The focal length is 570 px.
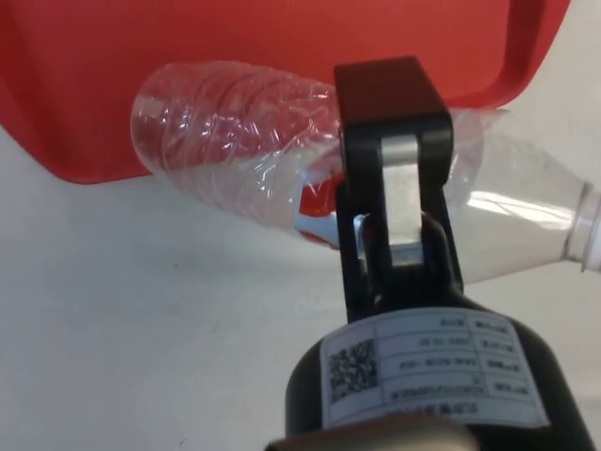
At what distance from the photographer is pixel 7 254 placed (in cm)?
45.1

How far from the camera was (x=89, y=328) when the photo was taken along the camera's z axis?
509 mm

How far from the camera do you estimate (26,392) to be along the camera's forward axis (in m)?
0.542

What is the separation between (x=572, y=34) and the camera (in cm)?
42.0

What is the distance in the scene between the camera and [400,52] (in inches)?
15.88

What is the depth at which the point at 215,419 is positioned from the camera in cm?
61.1

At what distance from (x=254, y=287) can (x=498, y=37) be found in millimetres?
282

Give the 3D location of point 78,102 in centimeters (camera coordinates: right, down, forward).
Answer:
(-15.1, -8.9, 38.7)

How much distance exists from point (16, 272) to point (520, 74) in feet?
1.365

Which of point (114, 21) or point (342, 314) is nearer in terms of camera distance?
point (114, 21)

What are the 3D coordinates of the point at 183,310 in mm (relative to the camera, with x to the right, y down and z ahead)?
(-107, 68, 515)

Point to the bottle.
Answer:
(225, 141)

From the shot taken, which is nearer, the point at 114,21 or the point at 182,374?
the point at 114,21

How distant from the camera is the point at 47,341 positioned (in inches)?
20.07

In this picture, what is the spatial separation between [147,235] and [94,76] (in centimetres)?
13.4

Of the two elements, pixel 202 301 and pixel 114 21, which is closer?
pixel 114 21

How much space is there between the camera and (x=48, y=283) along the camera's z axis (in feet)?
1.554

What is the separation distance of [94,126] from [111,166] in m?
0.031
